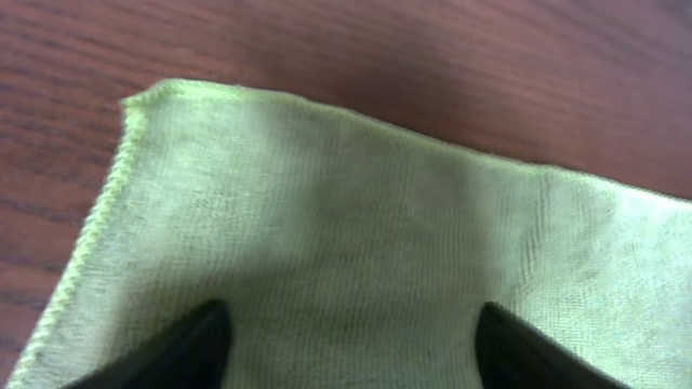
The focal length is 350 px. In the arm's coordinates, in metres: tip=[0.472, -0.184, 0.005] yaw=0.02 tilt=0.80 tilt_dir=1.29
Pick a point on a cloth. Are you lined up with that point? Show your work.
Cloth: pixel (287, 209)
Going straight down, the gripper lands at: (332, 317)
Offset right in the picture ≈ -0.016 m
Offset up in the picture ≈ 0.033 m
Picture right, in the arm's axes = (cos(yaw), sin(yaw)) = (cos(0.02), sin(0.02)) = (1.000, 0.020)
Picture up, in the arm's axes = (-sin(yaw), cos(yaw)) = (-0.020, 1.000)
Move = offset right · picture right + offset up · picture up = -0.016 · (1.000, 0.020) + 0.033 · (-0.020, 1.000) = (-0.017, 0.033) m
Target = tip + move = (0.472, -0.184) + (-0.017, 0.033) = (0.455, -0.151) m
Distance to move = √((-0.017)² + 0.033²) = 0.037 m
Lined up (within 0.02 m)? 0.037 ≥ 0.02, so no
